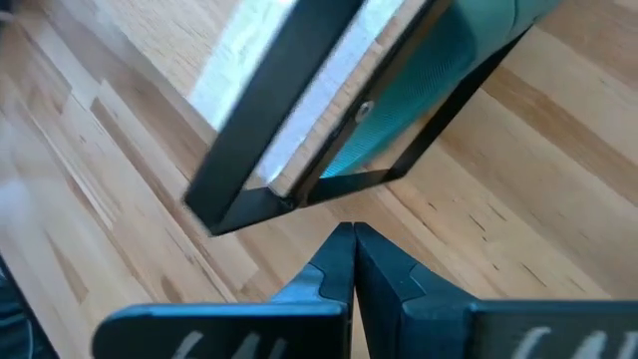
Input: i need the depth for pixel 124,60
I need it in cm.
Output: Roughly 35.6 cm.
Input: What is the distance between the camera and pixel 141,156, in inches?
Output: I'd say 13.9 in.
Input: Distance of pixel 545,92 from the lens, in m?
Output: Its depth is about 0.188 m.
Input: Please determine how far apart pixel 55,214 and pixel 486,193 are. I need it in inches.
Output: It's about 20.9 in.
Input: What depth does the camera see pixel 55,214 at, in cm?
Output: 44.1 cm or so.
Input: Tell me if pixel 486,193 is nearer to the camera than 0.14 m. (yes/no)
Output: no
